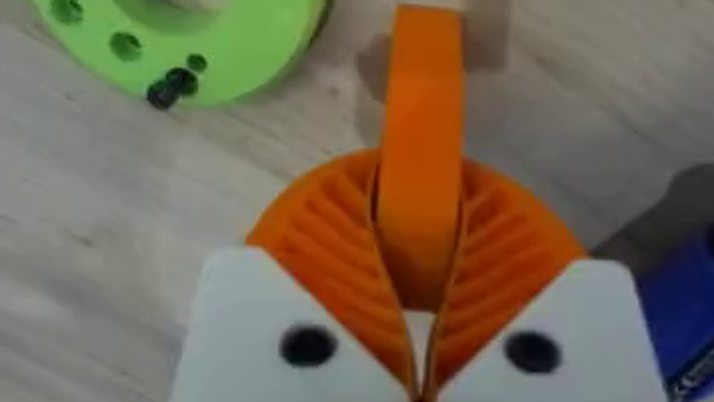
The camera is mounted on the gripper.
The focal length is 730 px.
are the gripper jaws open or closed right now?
The fingers are nearly closed, with their tips together or almost touching.
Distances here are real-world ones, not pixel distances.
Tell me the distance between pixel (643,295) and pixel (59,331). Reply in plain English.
Best guess: 24.4 centimeters.
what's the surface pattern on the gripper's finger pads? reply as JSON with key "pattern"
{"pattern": "parallel ridges"}
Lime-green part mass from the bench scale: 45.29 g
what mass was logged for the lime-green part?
45.29 g
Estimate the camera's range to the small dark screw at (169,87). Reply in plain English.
21.9 centimeters or so.
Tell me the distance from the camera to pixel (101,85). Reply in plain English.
That's 25.4 centimeters.
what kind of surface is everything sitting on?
It's a pale surface with a wood-grain look.
